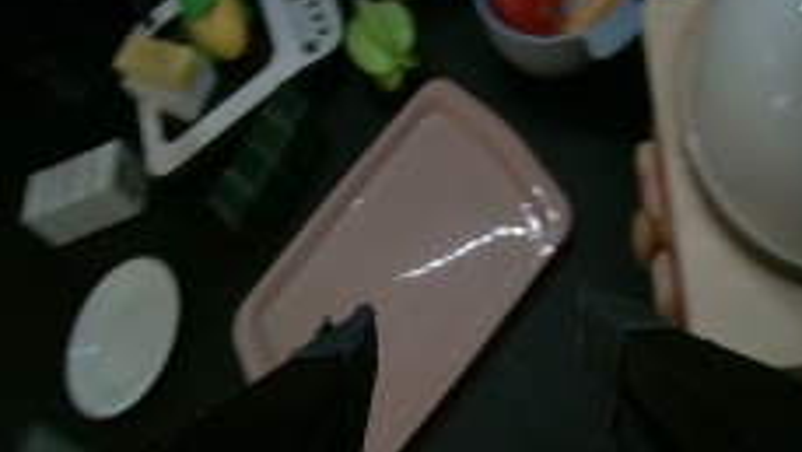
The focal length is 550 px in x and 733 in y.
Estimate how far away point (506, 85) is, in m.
0.43
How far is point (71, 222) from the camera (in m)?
0.50
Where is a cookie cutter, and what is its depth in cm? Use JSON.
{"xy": [71, 190], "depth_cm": 48.5}
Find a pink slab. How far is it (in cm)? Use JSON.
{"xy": [408, 250], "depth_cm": 39.6}
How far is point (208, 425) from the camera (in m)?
0.09
